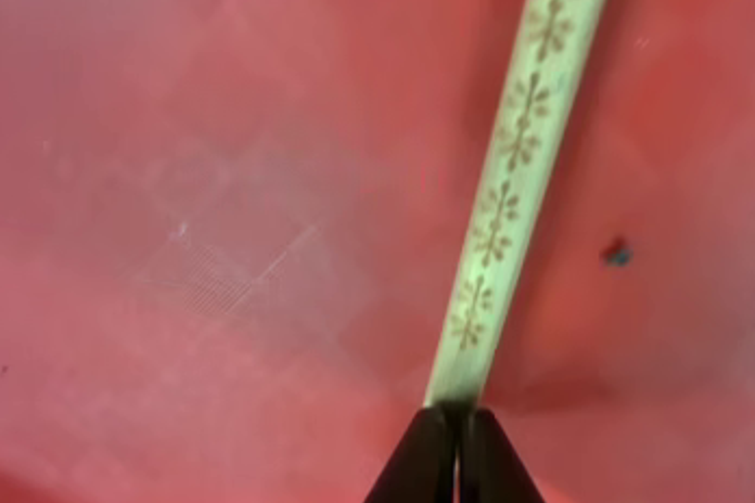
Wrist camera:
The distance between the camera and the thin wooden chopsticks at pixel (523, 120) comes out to 0.08 m.
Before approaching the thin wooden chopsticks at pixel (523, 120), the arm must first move 0.01 m right and 0.04 m up.
